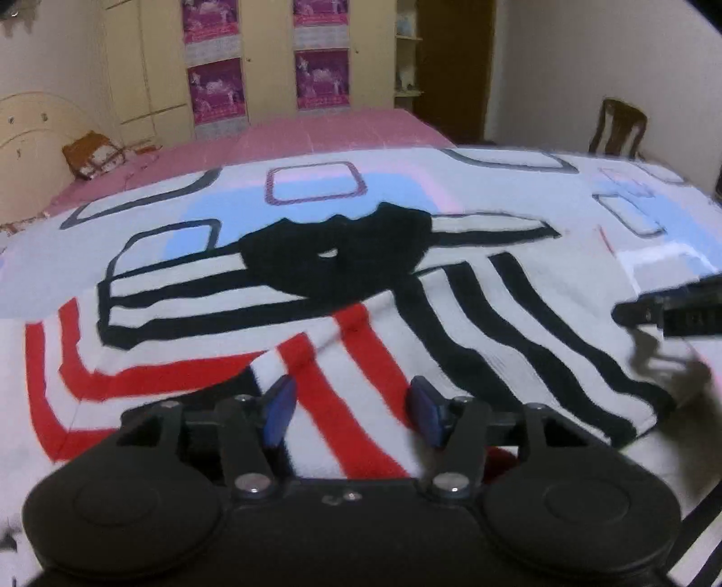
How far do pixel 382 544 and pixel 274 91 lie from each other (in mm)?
2560

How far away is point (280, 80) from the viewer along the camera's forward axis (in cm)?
196.0

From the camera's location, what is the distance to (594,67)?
1398 millimetres

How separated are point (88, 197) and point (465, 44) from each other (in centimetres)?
290.0

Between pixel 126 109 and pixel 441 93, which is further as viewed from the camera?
pixel 441 93

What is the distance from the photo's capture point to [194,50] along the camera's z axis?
160.2 cm

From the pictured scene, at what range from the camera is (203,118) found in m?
1.944

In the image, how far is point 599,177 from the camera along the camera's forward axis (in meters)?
0.359

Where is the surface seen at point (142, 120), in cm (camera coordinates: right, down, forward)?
(-142.1, -129.2, 175.3)

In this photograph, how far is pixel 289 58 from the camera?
6.128 feet

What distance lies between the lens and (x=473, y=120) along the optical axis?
8.508 feet

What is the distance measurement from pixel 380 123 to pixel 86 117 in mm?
1707

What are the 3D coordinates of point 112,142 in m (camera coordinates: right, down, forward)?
(-1.353, -0.949, 1.414)

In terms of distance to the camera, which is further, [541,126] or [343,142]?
[541,126]

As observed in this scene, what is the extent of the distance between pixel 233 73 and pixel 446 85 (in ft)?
5.634

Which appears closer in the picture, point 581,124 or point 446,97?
point 581,124

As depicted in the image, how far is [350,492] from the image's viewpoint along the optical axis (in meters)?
0.061
